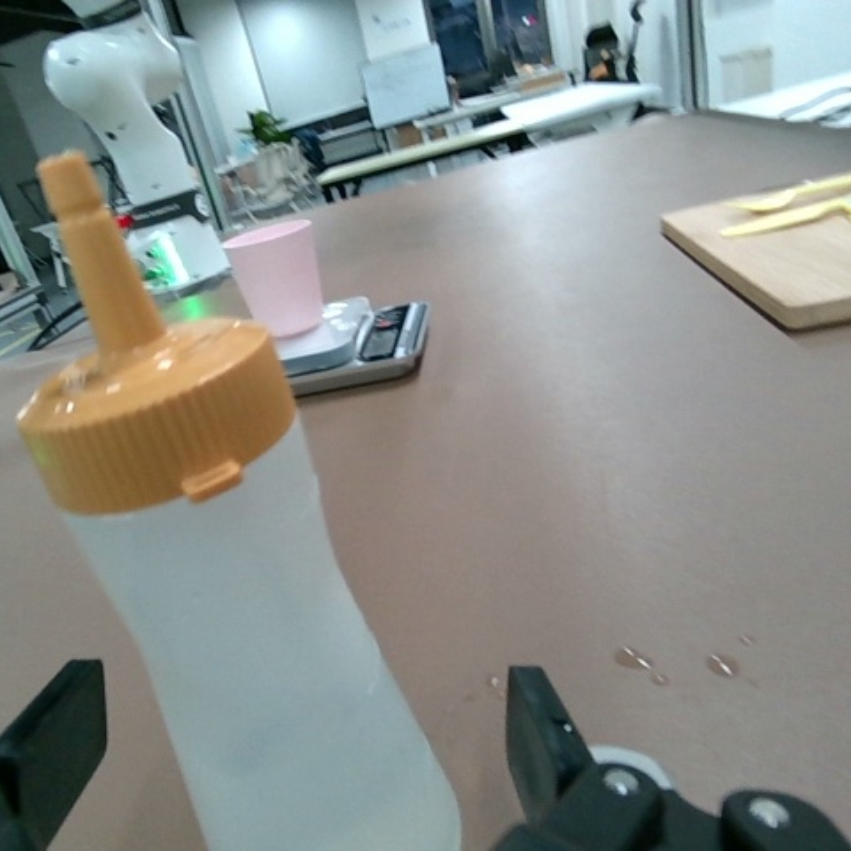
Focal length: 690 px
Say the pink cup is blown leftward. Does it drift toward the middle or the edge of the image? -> the edge
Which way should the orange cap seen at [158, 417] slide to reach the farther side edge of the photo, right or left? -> right
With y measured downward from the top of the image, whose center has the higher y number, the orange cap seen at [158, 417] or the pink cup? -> the orange cap
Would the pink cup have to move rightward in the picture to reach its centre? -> yes
